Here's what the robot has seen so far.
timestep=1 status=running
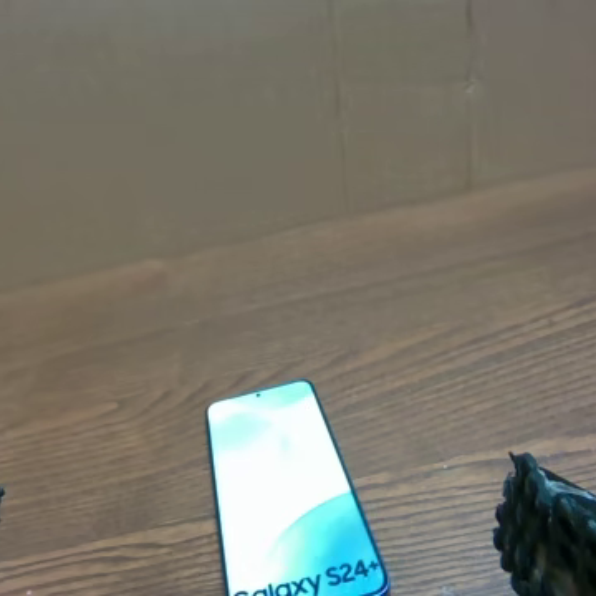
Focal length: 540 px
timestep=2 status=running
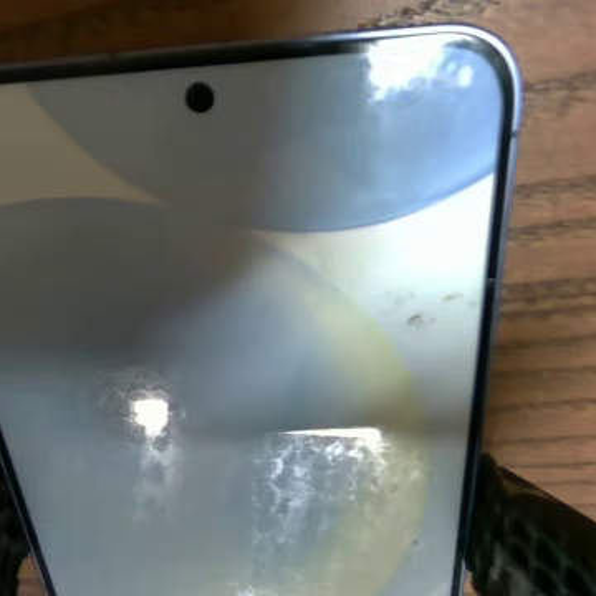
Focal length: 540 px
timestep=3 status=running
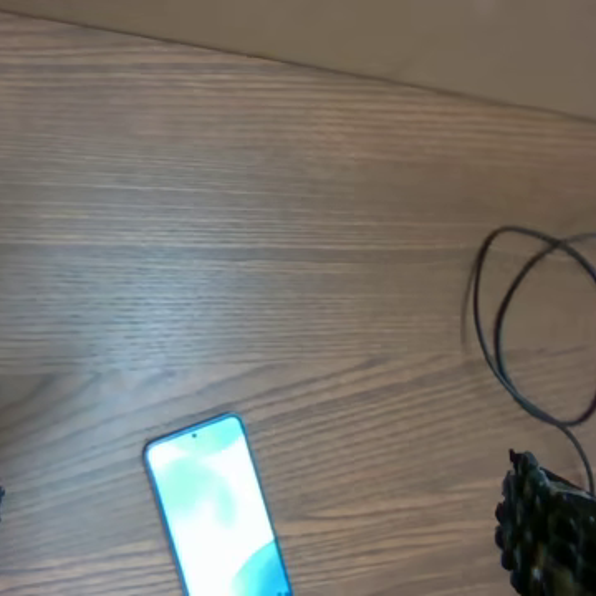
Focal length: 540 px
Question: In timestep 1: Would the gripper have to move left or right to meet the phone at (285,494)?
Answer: right

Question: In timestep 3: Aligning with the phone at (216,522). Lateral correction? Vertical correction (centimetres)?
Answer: left 2.7 and down 24.3

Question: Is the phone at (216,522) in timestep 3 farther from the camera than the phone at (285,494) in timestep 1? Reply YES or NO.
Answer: YES

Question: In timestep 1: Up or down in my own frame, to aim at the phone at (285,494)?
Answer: down

